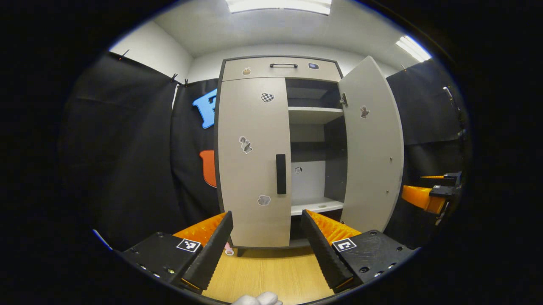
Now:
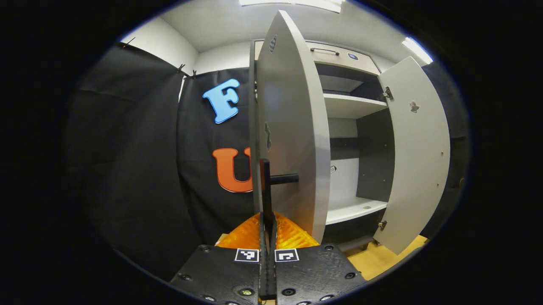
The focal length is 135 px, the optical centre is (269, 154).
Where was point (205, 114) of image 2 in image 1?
[194, 119]
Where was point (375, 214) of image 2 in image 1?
[333, 213]
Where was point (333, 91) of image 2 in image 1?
[302, 101]
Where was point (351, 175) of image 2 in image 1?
[318, 176]
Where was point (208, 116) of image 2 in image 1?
[197, 121]
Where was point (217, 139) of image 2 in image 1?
[204, 141]
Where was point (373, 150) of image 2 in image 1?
[337, 153]
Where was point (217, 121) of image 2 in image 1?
[204, 126]
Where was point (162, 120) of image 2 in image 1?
[158, 126]
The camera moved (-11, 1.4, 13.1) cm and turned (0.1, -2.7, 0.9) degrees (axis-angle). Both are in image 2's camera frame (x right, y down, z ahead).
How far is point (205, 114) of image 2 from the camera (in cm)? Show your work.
Match in image 1: (194, 119)
Lens distortion: too large to triangulate
Estimated depth ≈ 76.3 cm
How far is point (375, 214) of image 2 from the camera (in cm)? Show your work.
Match in image 1: (333, 213)
Lens distortion: too large to triangulate
Estimated depth ≈ 39.1 cm
